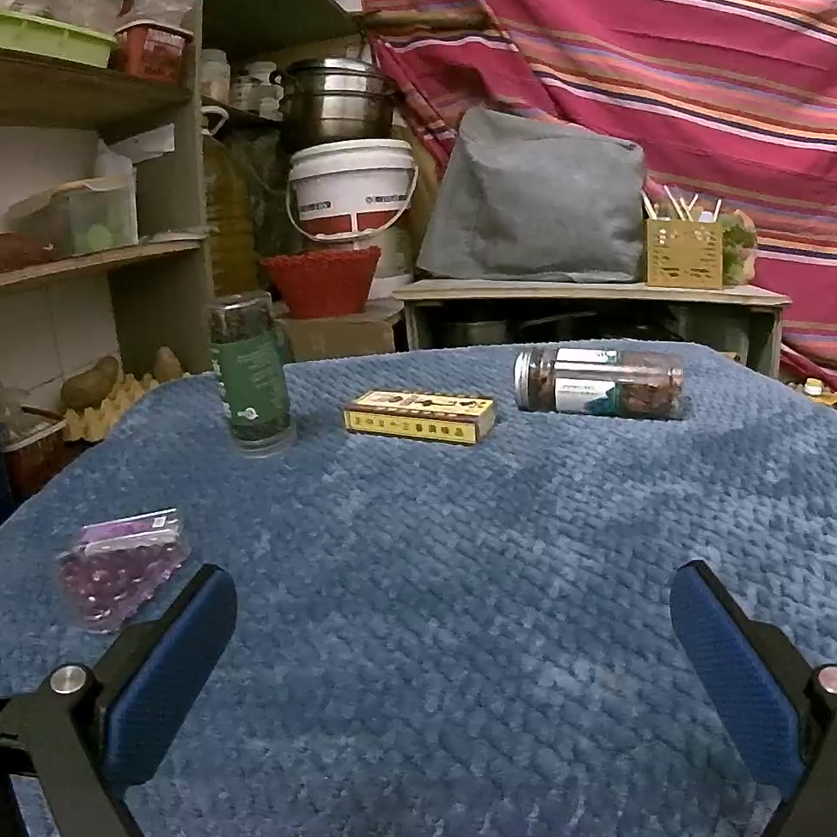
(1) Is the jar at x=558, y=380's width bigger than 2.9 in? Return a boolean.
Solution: False
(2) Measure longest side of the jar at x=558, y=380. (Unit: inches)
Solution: 5.9 in.
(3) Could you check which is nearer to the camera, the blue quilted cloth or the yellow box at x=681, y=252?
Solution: The blue quilted cloth.
